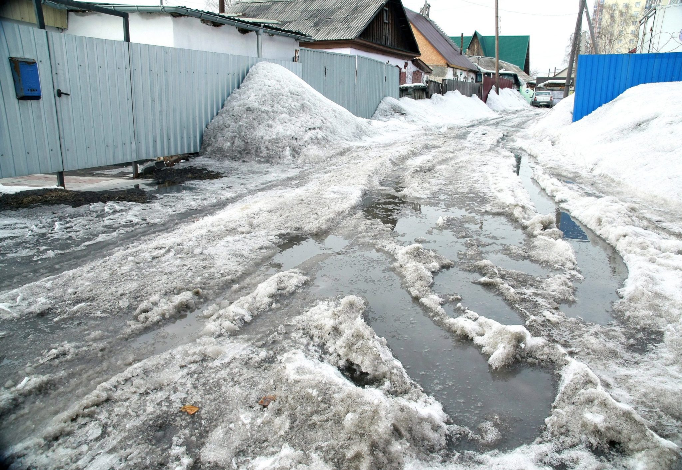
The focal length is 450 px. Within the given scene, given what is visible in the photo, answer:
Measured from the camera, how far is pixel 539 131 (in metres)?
15.0

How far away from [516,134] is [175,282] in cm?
1535

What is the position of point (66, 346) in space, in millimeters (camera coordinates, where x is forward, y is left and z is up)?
(2648, 1614, -657)

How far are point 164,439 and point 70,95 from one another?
601 cm

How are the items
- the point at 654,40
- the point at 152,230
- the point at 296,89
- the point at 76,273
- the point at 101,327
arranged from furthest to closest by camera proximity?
the point at 654,40, the point at 296,89, the point at 152,230, the point at 76,273, the point at 101,327

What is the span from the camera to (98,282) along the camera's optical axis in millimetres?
3459

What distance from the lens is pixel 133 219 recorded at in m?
5.09

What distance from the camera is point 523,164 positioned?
9.88 m

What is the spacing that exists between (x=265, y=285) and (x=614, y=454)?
236cm

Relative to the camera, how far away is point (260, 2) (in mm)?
28797

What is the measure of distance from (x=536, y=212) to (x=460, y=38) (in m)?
66.4

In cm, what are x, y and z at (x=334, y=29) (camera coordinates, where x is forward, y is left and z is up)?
(2369, 32, 1079)

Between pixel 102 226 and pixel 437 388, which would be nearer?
pixel 437 388

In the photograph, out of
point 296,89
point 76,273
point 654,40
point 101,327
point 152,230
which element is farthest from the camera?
point 654,40

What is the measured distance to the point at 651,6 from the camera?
2420 centimetres

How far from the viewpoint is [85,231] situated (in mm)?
4672

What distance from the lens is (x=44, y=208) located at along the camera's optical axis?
17.8 feet

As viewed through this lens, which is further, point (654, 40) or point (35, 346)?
point (654, 40)

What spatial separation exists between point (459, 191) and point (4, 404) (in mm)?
6068

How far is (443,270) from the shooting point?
3967 mm

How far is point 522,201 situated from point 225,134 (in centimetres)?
600

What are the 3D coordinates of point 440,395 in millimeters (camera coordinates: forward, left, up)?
(2373, -523, -845)

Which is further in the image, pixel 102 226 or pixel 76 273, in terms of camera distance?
pixel 102 226
